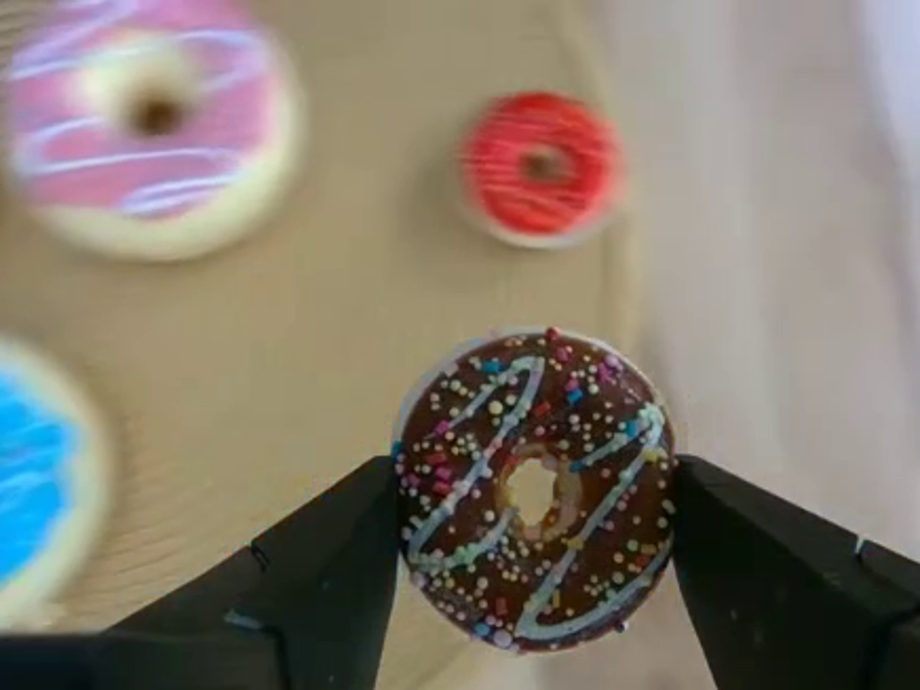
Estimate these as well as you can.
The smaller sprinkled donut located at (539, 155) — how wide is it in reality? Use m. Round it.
0.05 metres

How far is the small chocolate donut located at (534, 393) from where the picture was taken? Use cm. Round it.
10 centimetres

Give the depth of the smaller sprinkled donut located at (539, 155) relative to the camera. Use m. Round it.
0.21 metres

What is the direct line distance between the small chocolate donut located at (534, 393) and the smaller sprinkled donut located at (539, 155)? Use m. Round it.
0.13 metres

